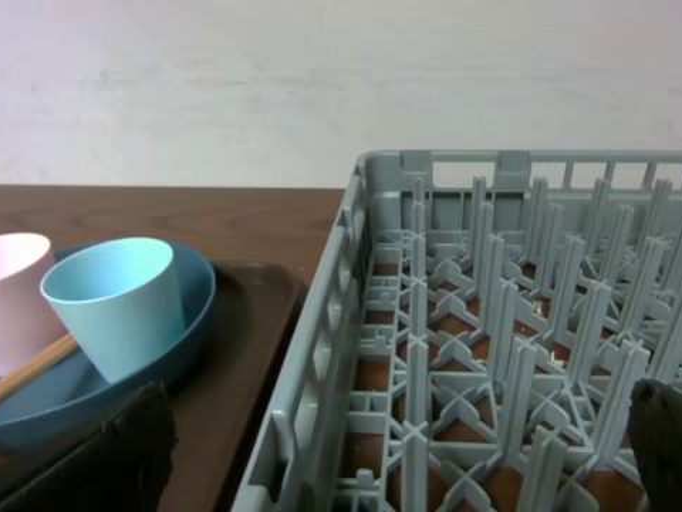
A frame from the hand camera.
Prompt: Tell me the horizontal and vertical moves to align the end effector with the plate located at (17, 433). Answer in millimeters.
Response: left by 201 / down by 118

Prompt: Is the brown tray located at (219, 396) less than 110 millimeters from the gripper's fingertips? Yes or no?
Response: no

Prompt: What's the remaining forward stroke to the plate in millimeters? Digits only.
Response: 110

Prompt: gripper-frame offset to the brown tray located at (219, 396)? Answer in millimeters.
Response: left by 120 / down by 151 / forward by 177

